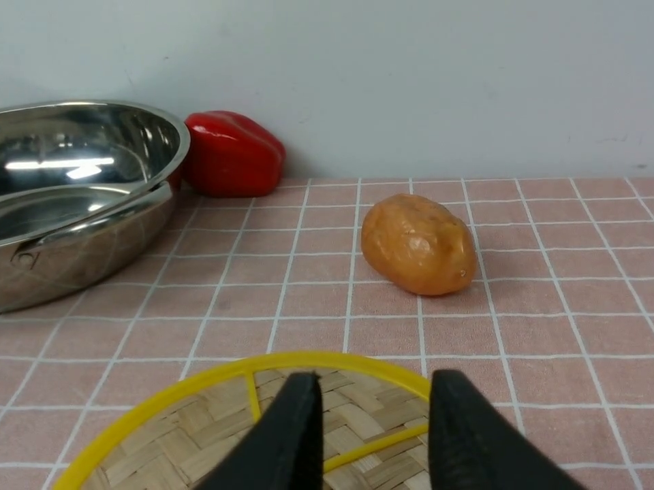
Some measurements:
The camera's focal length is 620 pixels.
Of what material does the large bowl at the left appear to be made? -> The bowl appears to be made of polished metal, possibly stainless steel.
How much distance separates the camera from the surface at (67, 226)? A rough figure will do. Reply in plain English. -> 39 cm or so.
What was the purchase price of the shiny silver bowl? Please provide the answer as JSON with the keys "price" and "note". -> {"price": null, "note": "The purchase price cannot be determined from the photo."}
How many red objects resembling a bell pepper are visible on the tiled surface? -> There is one such red object.
